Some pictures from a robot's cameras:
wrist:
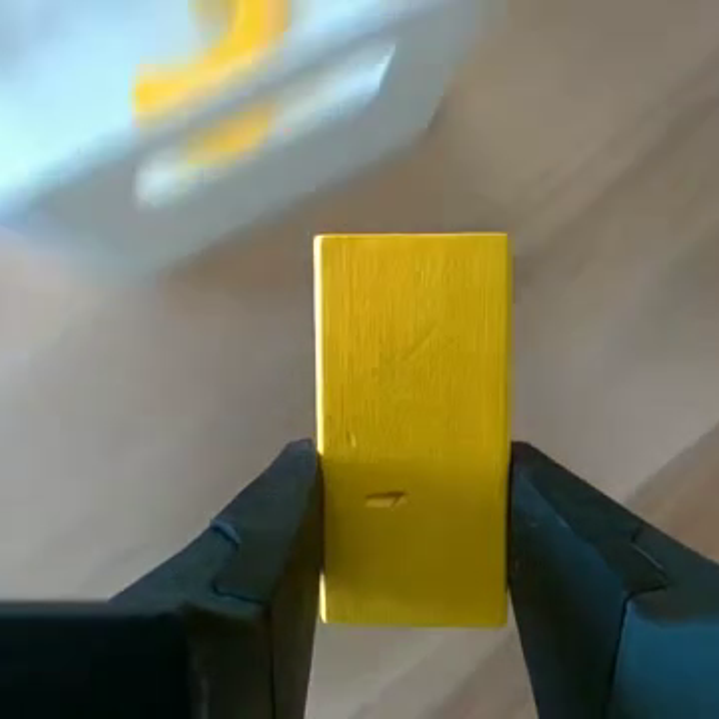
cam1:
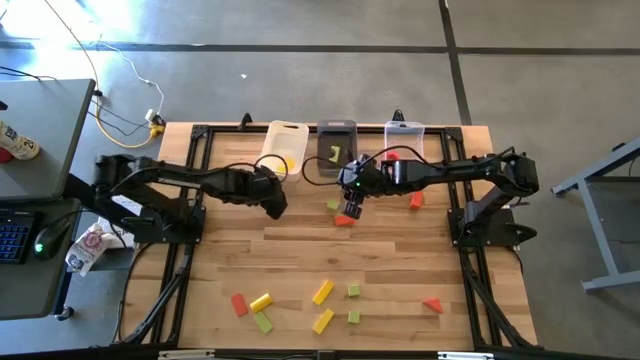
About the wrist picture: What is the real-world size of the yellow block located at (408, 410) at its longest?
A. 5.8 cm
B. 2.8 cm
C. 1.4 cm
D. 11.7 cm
A

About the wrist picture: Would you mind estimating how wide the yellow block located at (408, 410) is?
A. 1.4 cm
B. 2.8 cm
B

